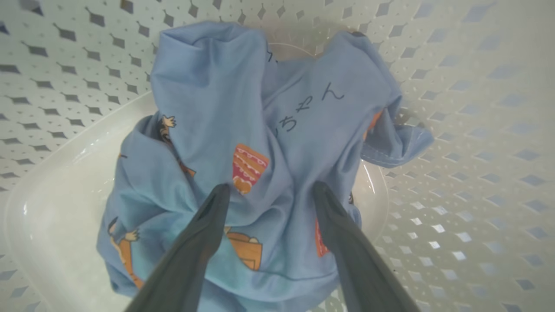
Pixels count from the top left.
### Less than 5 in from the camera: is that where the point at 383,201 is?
No.

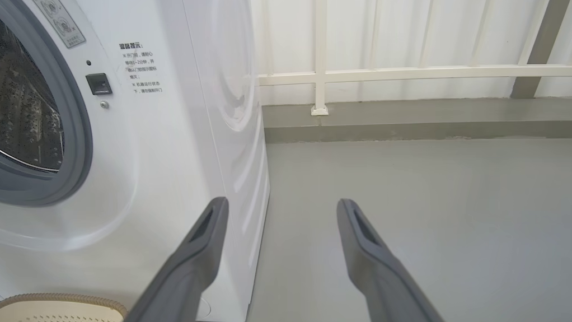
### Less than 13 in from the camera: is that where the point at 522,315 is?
No.

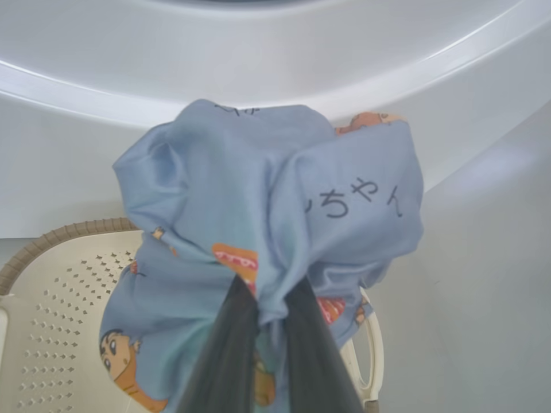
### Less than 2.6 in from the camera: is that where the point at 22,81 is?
No.

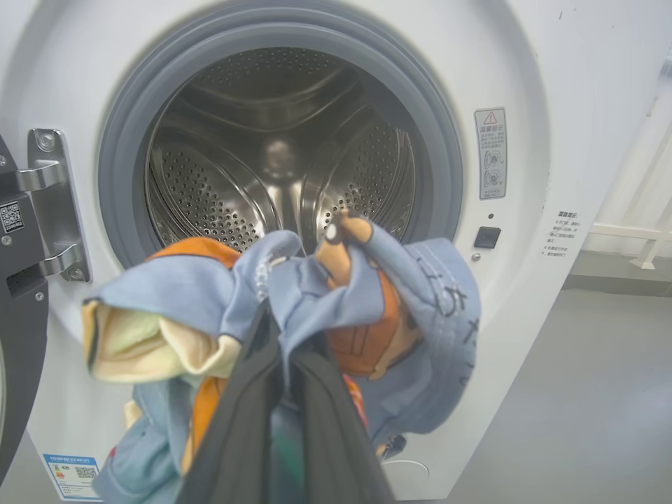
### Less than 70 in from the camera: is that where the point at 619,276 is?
Yes.

